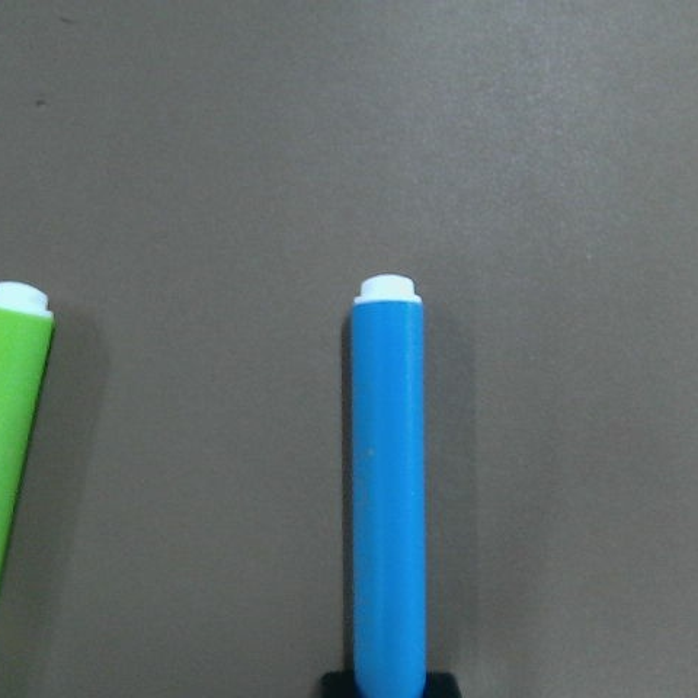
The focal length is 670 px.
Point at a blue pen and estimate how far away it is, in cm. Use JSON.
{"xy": [390, 624], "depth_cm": 13.9}
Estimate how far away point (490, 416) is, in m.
0.15
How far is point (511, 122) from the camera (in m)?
0.16
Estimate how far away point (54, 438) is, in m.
0.15
